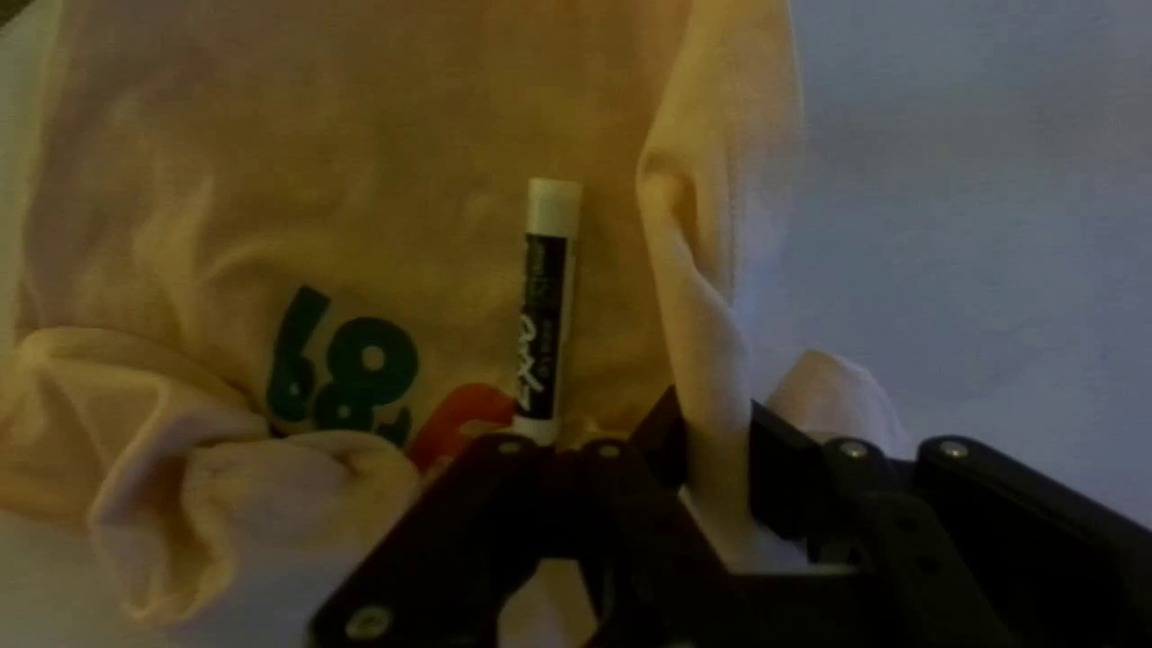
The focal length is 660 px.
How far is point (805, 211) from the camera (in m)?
0.235
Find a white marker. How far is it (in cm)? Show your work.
Position in the image: (545, 307)
Opposite edges: (521, 310), (568, 313)
Size in the image = √((568 − 521)² + (313 − 310)²) = 47 px
Physical size ≈ 1.6 cm
Depth = focal length × physical size / size in the image = 660 × 1.6 / 47 = 22.5 cm
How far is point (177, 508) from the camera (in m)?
0.223
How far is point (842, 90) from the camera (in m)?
0.224
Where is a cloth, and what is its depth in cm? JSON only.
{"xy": [360, 198], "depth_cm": 23.4}
